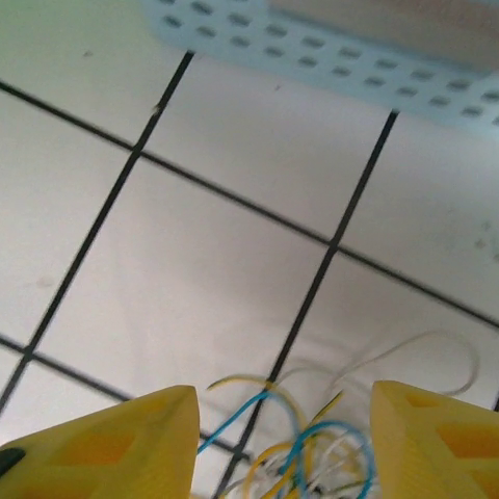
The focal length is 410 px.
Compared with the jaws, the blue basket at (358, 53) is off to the right.
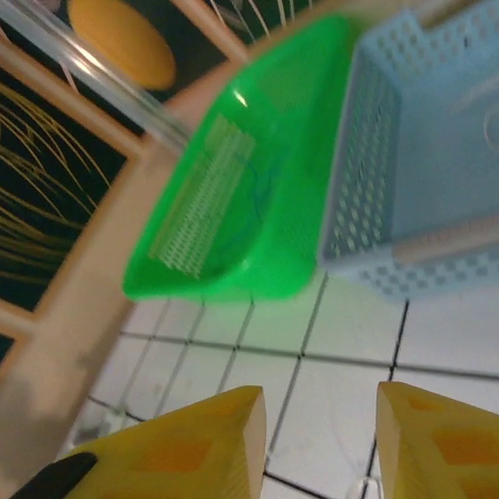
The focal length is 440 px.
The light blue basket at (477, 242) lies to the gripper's right.
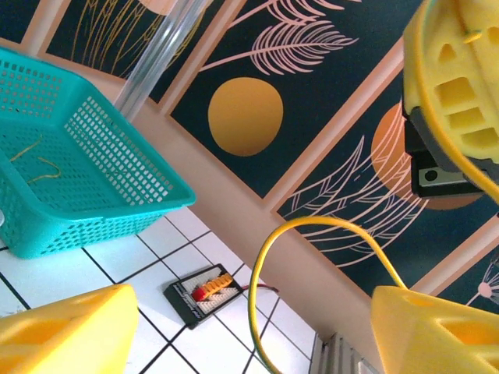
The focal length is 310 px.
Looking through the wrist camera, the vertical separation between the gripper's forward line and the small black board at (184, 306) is twenty-six centimetres down.
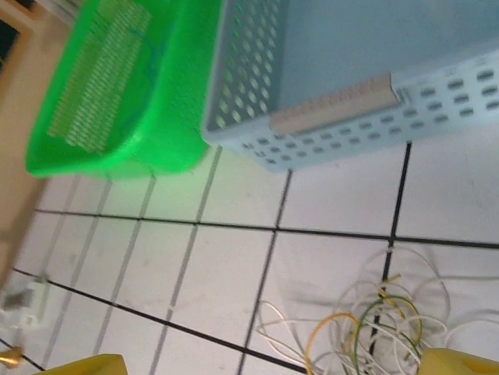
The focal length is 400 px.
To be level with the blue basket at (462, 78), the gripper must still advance sixteen centimetres.
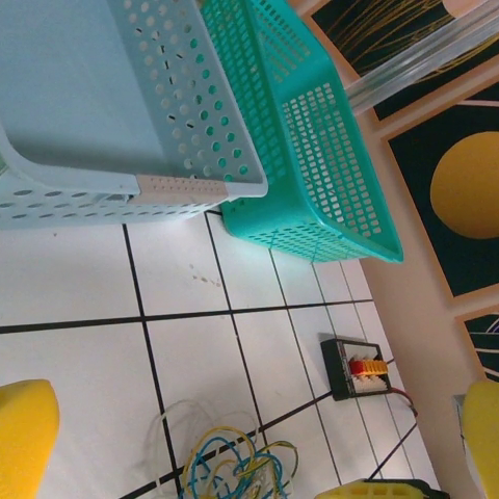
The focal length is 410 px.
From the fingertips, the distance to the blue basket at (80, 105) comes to twenty-nine centimetres.
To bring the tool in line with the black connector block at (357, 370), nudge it right.
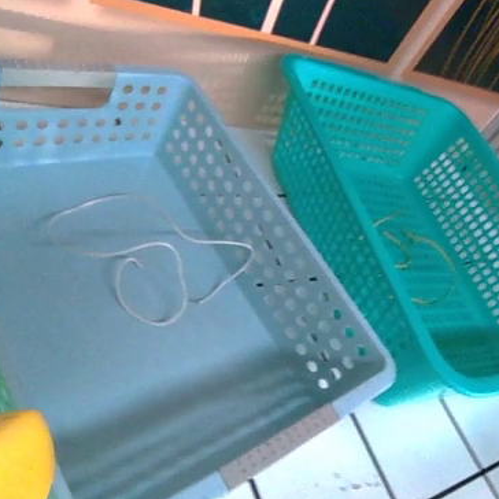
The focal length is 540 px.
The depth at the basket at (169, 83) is forty-three centimetres.
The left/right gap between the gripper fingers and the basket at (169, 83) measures twelve centimetres left.
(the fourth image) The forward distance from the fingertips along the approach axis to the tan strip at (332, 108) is seventeen centimetres.
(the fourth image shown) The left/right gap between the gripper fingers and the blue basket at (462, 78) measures eleven centimetres right.
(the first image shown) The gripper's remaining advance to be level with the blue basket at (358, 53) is ten centimetres.
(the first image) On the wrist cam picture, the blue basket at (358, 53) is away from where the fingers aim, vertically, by seven centimetres up.
